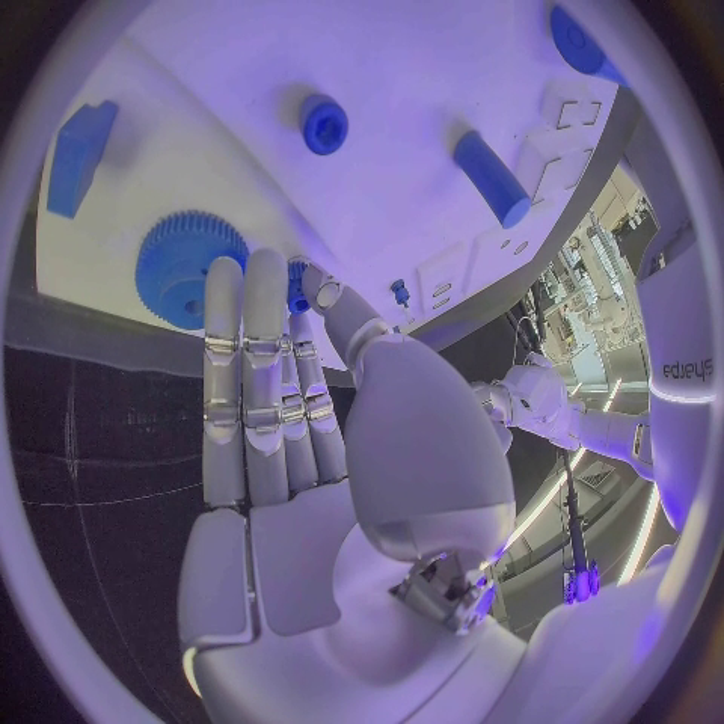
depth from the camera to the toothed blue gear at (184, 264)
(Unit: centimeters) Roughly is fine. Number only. 7
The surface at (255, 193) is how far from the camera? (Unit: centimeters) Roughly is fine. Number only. 7
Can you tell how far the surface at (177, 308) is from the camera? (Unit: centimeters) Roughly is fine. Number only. 9
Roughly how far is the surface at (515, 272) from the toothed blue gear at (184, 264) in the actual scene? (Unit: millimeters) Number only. 434
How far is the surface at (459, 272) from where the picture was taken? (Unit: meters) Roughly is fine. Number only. 0.20
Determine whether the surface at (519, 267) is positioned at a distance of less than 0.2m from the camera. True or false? False
